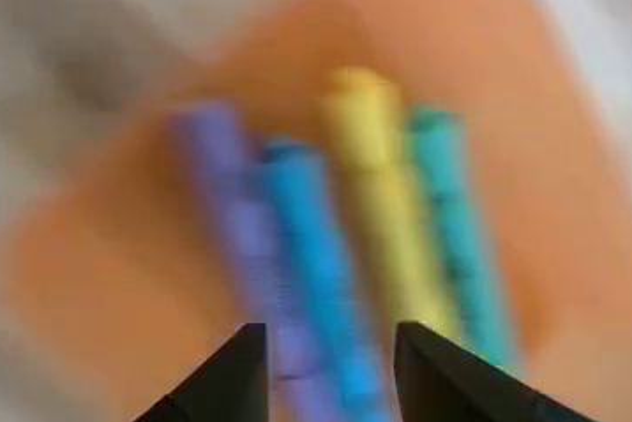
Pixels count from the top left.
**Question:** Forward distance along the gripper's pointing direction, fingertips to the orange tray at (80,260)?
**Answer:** About 7.6 centimetres

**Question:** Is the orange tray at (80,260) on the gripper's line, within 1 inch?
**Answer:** Nope

